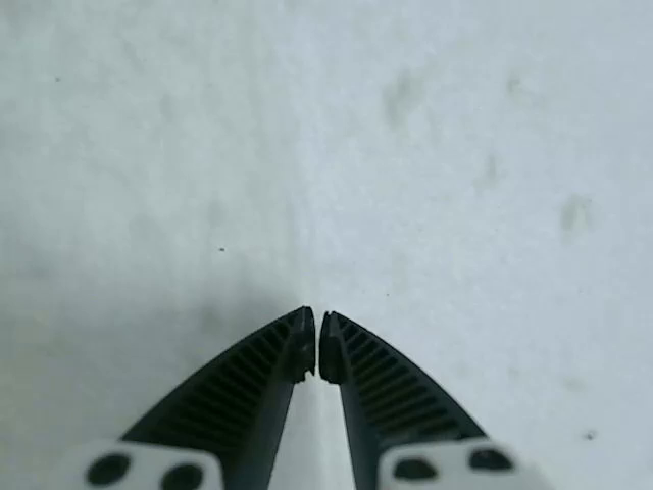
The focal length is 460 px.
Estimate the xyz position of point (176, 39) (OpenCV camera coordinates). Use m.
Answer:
(-0.047, -0.060, 0.134)

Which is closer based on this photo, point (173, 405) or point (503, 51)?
point (173, 405)

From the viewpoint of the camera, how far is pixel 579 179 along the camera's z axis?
171 mm

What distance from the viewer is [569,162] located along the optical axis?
0.170 metres

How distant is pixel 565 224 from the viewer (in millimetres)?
168

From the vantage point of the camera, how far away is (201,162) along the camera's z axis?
0.438 ft

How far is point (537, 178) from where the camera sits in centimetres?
16.6

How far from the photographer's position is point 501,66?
0.540ft

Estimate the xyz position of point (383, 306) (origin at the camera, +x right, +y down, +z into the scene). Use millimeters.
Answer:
(14, 20, 146)

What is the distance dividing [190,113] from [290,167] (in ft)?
0.106

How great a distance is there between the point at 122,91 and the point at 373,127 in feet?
0.245

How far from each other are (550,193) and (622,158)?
0.122 feet

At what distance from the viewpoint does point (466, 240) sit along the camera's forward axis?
156 millimetres

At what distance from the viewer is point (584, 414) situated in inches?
6.47

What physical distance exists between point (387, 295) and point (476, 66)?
0.086 metres

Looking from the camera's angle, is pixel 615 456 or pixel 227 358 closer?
pixel 227 358

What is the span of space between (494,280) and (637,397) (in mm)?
74

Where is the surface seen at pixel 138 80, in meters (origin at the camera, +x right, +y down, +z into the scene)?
(-0.056, -0.047, 0.130)

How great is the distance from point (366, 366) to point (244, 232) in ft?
0.185

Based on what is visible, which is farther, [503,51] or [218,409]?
[503,51]

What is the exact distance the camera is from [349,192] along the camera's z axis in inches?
5.74
